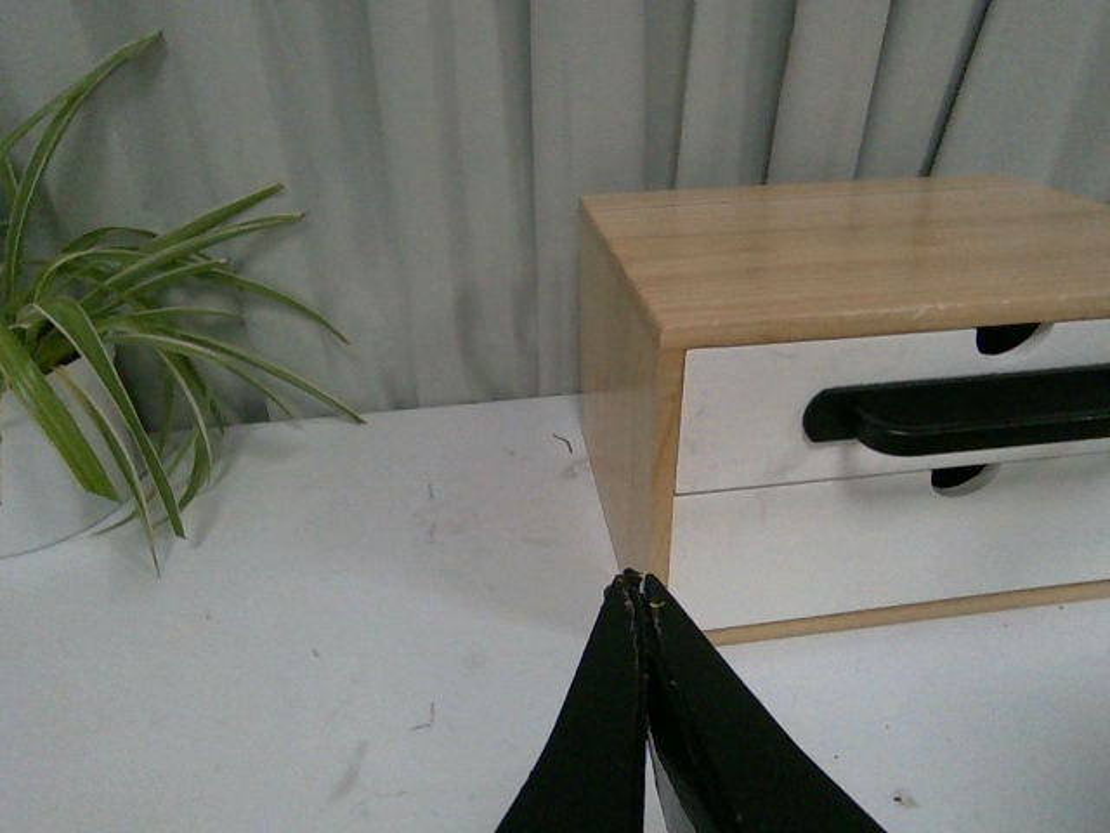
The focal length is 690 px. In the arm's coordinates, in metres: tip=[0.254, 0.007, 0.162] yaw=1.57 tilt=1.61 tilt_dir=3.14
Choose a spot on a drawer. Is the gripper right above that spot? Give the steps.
Drawer: at (744, 406)
Going straight down, the gripper lands: below the picture
Error right in the picture ≈ 0.082 m
Error up in the picture ≈ 0.207 m
Picture right, in the arm's axes = (cos(yaw), sin(yaw)) = (cos(1.57), sin(1.57)) = (0.001, 1.000)
Picture up, in the arm's axes = (-sin(yaw), cos(yaw)) = (-1.000, 0.001)
Move = error right × picture right + error up × picture up = 0.082 × (0.001, 1.000) + 0.207 × (-1.000, 0.001) = (-0.207, 0.082) m
Goal = tip + move = (0.254, 0.007) + (-0.207, 0.082) = (0.047, 0.089) m
Length of the move = √((-0.207)² + 0.082²) = 0.223 m
Lined up (within 0.02 m)? 0.223 ≥ 0.02, so no
